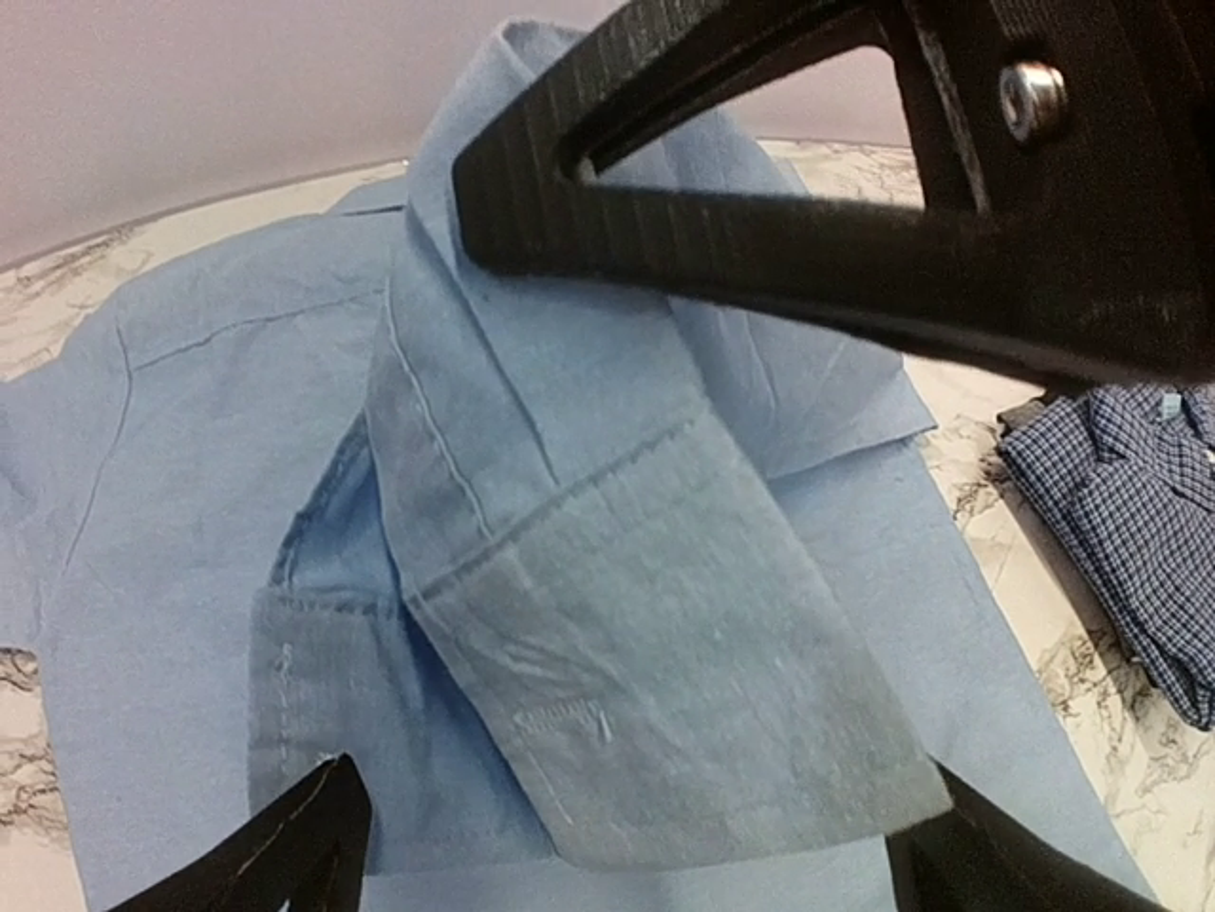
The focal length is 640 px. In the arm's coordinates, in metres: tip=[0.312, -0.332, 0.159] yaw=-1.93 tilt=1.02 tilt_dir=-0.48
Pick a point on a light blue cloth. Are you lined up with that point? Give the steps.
Light blue cloth: at (162, 455)
Where the gripper would land if it went straight down: (557, 825)
Offset right in the picture ≈ -0.203 m
Offset up in the picture ≈ 0.144 m
Picture right, in the arm's axes = (cos(yaw), sin(yaw)) = (cos(-1.93), sin(-1.93)) = (-0.352, -0.936)
Picture up, in the arm's axes = (-sin(yaw), cos(yaw)) = (0.936, -0.352)
Move = offset right * picture right + offset up * picture up = -0.203 * (-0.352, -0.936) + 0.144 * (0.936, -0.352) = (0.206, 0.139) m
New position = tip + move = (0.312, -0.332) + (0.206, 0.139) = (0.518, -0.193) m
Distance to move = sqrt(0.206^2 + 0.139^2) = 0.249 m
Lined up (within 0.02 m)? 0.249 >= 0.02, so no
